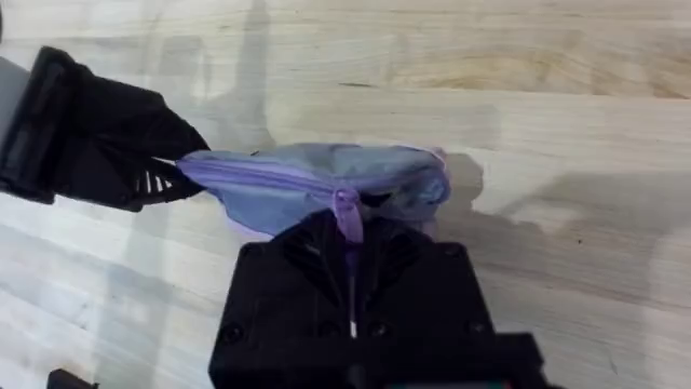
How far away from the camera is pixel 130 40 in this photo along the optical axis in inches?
19.20

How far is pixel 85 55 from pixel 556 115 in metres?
0.566

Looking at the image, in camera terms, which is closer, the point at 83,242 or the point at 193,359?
the point at 193,359

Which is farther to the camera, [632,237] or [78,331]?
[78,331]

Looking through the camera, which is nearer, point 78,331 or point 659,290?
point 659,290

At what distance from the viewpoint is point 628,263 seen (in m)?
0.264

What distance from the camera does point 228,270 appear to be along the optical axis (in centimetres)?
40.4

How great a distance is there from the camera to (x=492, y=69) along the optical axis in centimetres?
30.7

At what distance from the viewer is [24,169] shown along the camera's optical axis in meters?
0.258

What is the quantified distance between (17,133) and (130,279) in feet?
0.829

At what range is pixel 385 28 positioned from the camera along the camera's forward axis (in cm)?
34.7

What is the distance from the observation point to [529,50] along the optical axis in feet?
0.976

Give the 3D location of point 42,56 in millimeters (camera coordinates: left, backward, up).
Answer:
(211, -270, 91)

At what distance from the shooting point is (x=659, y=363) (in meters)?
0.254

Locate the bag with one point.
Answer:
(324, 172)

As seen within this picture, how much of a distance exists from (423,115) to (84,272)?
1.518ft

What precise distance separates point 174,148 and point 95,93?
0.066 m

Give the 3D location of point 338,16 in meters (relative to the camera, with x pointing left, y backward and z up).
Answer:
(0.011, -0.368, 0.160)
